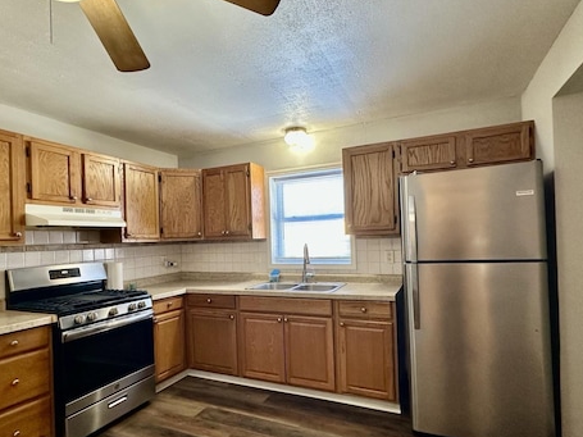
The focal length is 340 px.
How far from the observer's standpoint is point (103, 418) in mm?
2308

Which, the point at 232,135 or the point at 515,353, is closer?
the point at 515,353

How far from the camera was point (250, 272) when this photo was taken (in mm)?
3834

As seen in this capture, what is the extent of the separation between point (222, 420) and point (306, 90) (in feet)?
8.46

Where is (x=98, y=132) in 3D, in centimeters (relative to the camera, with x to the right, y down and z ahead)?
(-191, -83, 334)

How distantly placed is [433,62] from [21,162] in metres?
2.88

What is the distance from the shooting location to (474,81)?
2548 mm

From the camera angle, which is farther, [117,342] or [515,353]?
[117,342]

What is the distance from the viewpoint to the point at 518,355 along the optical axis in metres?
1.99

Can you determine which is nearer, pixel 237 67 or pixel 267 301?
pixel 237 67

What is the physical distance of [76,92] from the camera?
2461 mm

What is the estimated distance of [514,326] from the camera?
2.01 m

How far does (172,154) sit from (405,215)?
3.08 m

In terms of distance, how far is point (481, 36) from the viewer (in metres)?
1.98

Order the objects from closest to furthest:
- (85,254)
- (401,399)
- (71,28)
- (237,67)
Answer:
1. (71,28)
2. (237,67)
3. (401,399)
4. (85,254)

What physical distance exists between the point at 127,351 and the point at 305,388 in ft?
4.99

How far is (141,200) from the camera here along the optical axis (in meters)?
3.33

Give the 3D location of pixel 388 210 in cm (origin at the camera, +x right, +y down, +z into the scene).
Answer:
(84, -5, 294)

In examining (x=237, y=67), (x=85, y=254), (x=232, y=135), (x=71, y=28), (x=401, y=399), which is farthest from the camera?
(x=232, y=135)

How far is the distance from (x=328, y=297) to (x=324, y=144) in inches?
64.6

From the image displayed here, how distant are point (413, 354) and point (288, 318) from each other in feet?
3.55

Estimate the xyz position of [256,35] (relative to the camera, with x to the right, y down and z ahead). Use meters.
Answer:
(-0.19, -0.97, 1.87)

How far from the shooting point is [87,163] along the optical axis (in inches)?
112
